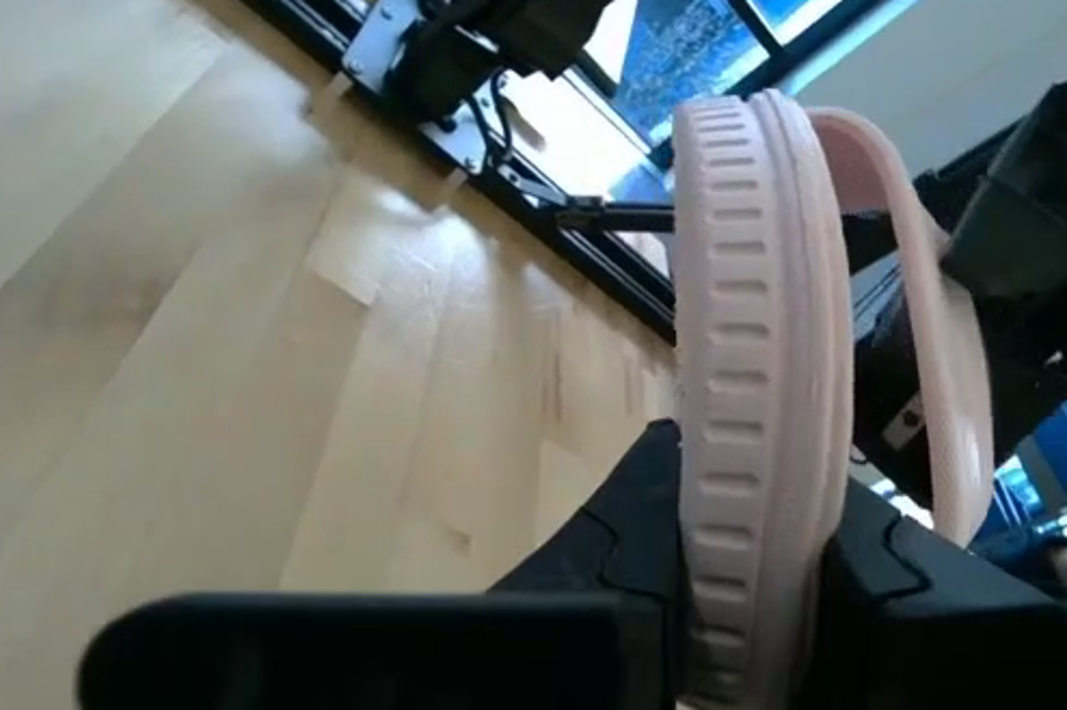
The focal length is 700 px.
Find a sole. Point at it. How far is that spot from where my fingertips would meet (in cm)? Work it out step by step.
Where the fingertips would meet: at (695, 451), depth ≈ 11.0 cm
Sole: at (765, 335), depth ≈ 7.2 cm
Forward = object depth - fingertip depth = 7.2 - 11.0 = -3.8 cm
Right of the fingertips ≈ 0.4 cm
Down from the fingertips ≈ -1.8 cm
Straight-line distance = sqrt(forward^2 + right^2 + down^2) = sqrt((-3.8)^2 + 0.4^2 + (-1.8)^2) = 4.2 cm
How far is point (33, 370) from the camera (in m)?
0.27
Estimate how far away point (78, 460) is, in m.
0.26
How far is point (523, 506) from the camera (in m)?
0.44
